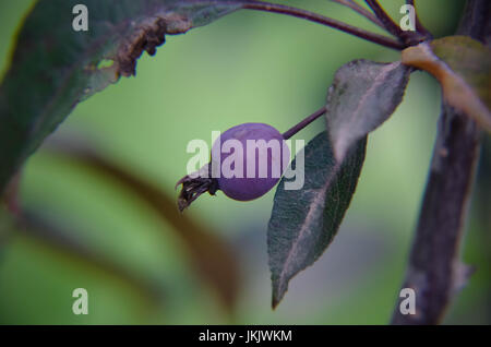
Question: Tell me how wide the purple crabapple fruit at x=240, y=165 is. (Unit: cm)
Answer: 1.0 cm

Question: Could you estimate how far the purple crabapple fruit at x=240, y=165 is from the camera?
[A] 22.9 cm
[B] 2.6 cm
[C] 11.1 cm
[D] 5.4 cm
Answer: C

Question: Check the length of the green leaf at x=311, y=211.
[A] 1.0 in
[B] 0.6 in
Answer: A

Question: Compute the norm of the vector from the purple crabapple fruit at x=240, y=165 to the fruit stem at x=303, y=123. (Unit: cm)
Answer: 1.1 cm

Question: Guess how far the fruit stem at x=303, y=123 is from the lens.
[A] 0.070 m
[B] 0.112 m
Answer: B

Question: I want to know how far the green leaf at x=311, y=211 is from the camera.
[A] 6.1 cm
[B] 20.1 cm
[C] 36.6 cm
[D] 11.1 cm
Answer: D

